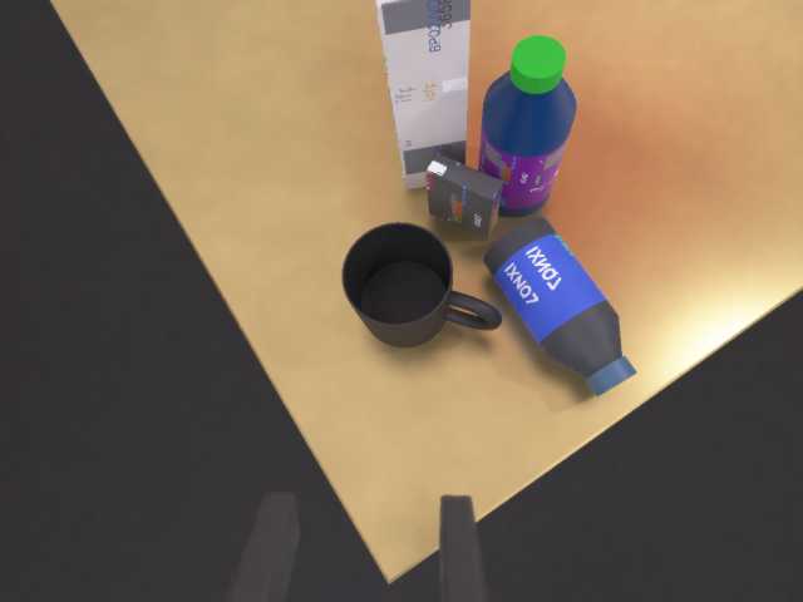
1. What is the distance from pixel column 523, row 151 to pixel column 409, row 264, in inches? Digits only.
5
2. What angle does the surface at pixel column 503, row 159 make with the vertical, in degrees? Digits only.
0
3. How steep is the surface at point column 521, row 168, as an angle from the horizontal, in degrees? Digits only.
90
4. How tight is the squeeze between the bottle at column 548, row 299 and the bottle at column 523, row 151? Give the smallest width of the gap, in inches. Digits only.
1
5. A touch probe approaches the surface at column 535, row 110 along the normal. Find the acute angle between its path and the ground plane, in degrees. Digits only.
30
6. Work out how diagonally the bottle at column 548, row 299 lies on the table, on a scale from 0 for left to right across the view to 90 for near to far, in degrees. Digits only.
61
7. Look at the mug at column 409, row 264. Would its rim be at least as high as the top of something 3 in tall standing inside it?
no
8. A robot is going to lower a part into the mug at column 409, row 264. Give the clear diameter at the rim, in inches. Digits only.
3
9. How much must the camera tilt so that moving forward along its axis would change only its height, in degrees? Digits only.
19
